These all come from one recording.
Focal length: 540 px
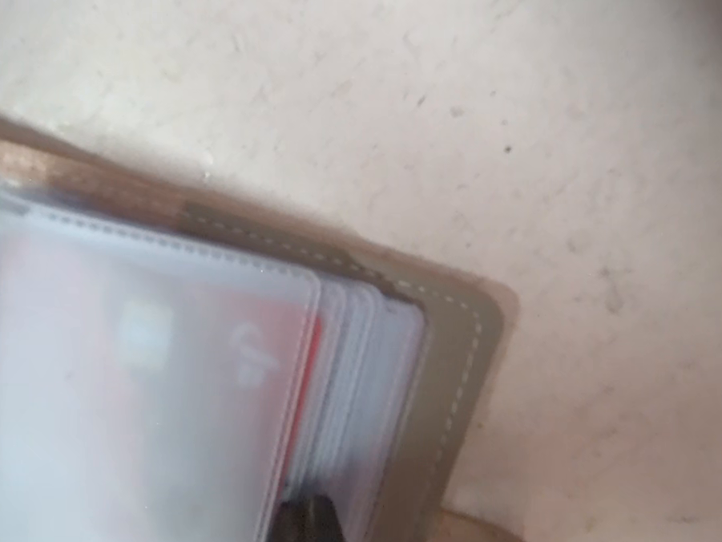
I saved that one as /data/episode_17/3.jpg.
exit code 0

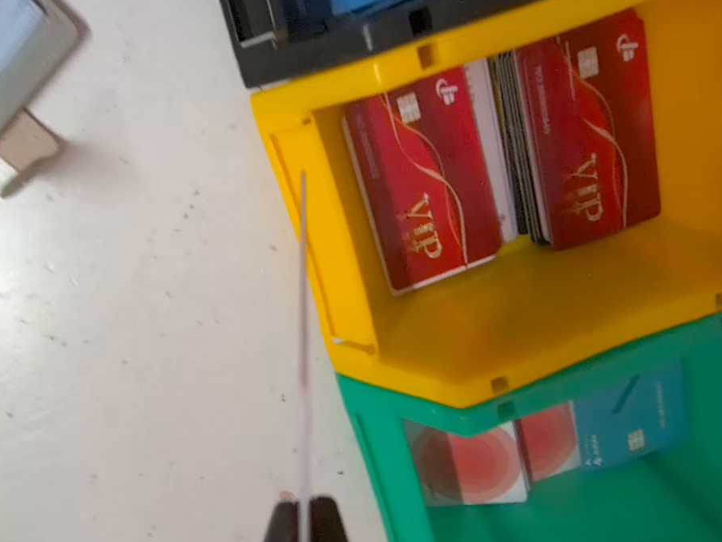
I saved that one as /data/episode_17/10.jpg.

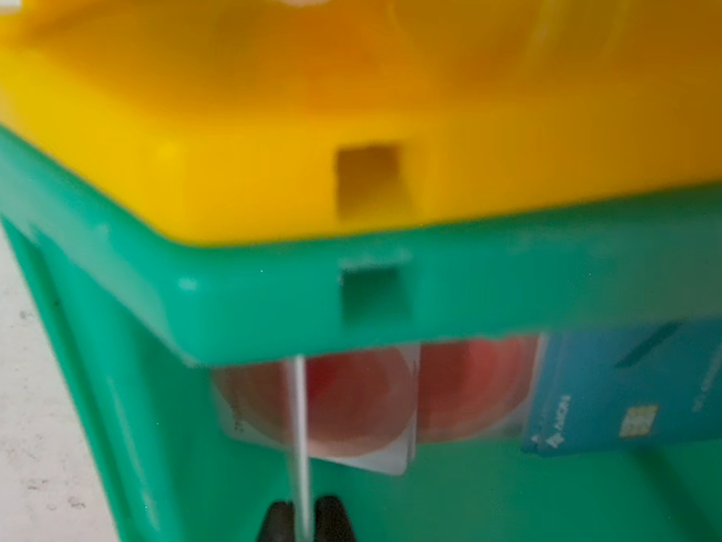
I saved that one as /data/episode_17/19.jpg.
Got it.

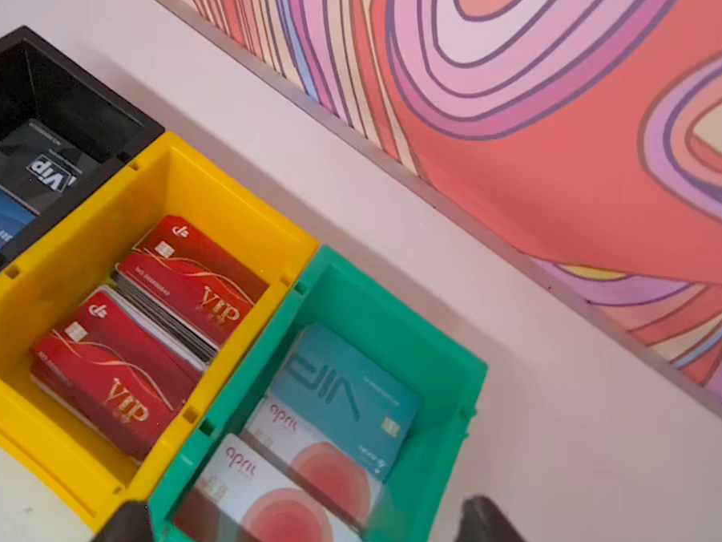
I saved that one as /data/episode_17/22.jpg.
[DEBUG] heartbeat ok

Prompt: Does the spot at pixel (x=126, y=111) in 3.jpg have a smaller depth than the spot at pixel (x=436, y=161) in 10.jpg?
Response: yes

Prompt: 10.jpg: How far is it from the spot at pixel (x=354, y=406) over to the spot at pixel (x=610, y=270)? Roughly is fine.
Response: approx. 12 centimetres

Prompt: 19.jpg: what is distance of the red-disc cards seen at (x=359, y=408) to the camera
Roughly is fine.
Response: approx. 14 centimetres

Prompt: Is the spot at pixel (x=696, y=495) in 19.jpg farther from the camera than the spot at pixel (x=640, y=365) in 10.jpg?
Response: no

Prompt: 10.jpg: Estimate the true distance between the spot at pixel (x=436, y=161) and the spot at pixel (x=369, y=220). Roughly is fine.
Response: approx. 4 centimetres

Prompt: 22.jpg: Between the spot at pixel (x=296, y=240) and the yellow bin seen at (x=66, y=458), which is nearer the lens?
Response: the yellow bin seen at (x=66, y=458)

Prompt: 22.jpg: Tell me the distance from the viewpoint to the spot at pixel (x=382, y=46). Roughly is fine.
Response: approx. 46 centimetres

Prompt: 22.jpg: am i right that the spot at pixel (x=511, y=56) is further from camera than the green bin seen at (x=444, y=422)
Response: yes

